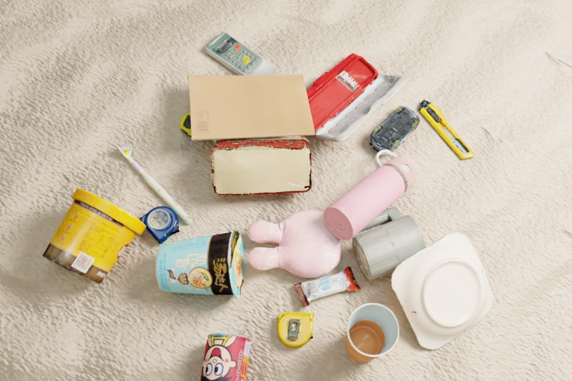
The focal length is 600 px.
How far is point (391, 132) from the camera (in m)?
1.11
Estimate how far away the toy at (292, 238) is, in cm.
100.0
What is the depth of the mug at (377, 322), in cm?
92.0
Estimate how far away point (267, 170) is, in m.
0.98
